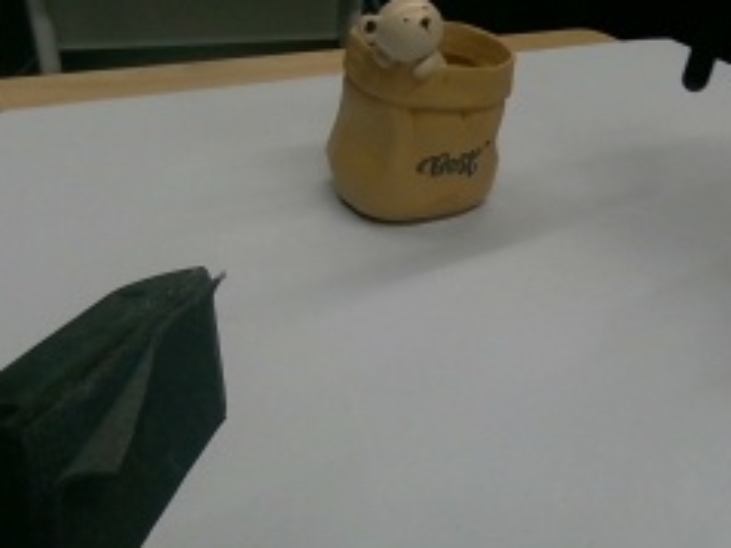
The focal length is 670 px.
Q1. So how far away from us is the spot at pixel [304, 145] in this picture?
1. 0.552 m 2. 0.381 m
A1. 2.

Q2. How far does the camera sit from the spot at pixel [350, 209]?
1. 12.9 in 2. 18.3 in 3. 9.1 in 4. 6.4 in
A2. 1.

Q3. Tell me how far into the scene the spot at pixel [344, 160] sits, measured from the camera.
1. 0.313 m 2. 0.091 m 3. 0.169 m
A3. 1.

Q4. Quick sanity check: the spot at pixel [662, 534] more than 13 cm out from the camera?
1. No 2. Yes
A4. 2.

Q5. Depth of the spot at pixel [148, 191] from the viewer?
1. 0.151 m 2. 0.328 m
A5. 2.

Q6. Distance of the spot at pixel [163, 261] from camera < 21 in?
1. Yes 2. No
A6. 1.

